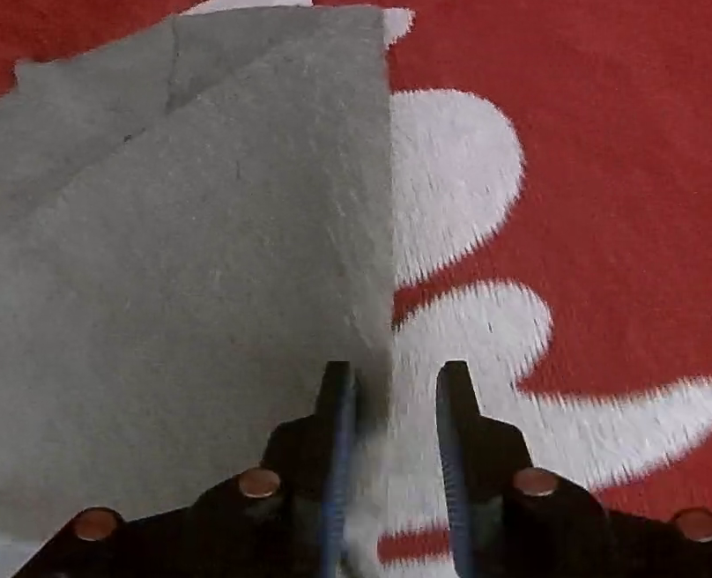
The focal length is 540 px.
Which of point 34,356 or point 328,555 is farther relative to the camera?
point 34,356

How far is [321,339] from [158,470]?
0.07 m

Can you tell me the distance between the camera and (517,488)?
80 mm

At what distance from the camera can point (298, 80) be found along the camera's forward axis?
16.4 cm

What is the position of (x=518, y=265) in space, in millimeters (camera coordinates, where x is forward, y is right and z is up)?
(144, 44, 6)

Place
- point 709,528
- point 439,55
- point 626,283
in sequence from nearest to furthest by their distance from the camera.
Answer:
point 709,528 < point 626,283 < point 439,55

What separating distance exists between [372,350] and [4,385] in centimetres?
15.8

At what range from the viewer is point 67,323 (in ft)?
0.60

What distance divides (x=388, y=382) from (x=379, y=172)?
61mm

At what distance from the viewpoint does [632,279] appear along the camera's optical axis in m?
0.13

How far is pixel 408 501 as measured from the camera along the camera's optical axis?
0.465ft

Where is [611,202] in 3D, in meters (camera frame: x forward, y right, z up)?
(0.139, 0.071, 0.023)

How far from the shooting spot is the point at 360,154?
0.16 meters

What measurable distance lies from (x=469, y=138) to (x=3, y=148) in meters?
0.23

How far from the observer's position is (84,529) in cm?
7.1

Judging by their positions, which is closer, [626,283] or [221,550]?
[221,550]

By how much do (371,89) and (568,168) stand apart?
0.07 m

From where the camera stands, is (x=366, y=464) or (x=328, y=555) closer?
(x=328, y=555)

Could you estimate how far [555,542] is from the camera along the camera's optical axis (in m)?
0.07

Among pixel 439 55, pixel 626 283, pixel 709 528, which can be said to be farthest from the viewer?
pixel 439 55

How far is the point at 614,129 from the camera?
0.466 ft

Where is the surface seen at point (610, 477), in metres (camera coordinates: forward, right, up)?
(0.126, 0.065, -0.051)

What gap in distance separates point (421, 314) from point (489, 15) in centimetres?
10.3
